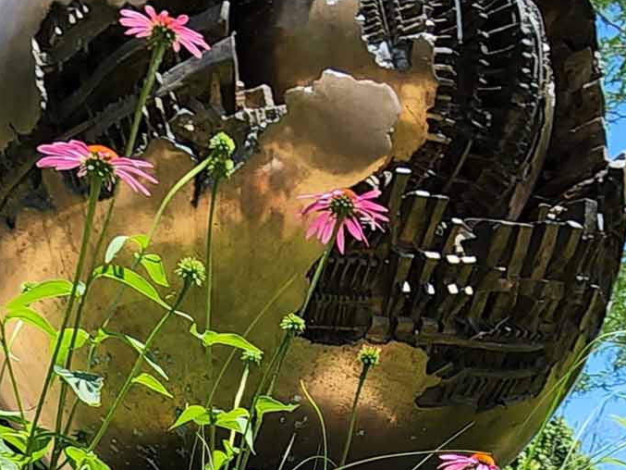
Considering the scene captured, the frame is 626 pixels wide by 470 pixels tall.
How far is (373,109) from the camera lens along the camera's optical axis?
3061 millimetres

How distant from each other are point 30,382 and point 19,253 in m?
0.37

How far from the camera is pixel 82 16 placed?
3.15 metres

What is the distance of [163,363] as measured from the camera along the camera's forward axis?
3103mm

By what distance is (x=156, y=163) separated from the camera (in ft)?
9.98

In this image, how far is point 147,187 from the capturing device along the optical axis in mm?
3030

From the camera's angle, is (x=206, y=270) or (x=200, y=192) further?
(x=200, y=192)

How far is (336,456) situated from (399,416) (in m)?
0.16

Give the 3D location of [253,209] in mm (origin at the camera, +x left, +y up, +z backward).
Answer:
(115, 49, -3059)

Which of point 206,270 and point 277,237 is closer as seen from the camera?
point 206,270

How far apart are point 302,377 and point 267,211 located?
35 centimetres

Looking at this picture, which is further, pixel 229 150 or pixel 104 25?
pixel 104 25

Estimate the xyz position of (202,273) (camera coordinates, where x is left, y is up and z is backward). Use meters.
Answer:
(0.16, -0.06, -2.35)

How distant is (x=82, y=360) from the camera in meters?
3.19

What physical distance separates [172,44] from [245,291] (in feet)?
2.55

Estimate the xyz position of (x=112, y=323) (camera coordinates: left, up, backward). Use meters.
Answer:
(0.40, -0.18, -3.12)

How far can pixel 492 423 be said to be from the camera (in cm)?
348

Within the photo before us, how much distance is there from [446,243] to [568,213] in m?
0.39

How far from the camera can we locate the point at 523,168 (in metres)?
3.35

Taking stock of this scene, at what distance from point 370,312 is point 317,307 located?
0.11m

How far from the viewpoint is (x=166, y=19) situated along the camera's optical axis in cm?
214
